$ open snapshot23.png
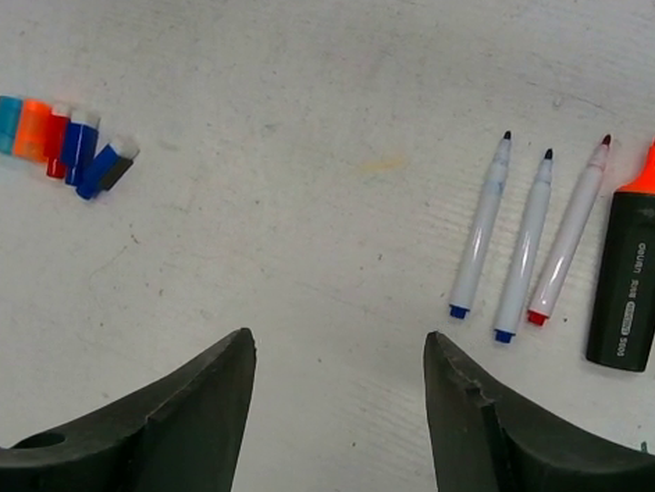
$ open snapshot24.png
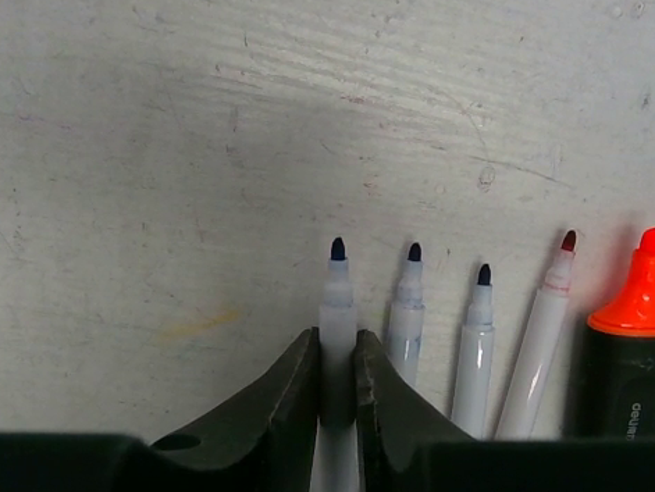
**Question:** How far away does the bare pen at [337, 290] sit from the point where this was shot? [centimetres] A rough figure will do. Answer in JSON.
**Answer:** {"result_cm": 14}

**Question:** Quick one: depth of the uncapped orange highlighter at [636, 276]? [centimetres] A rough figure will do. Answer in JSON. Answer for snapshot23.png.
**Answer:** {"result_cm": 21}

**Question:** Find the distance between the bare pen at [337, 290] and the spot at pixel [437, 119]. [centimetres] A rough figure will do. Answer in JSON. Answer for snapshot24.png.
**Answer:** {"result_cm": 5}

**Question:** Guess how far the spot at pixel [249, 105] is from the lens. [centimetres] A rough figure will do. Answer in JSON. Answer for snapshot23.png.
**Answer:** {"result_cm": 29}

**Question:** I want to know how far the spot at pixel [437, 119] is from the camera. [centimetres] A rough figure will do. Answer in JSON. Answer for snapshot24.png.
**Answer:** {"result_cm": 14}

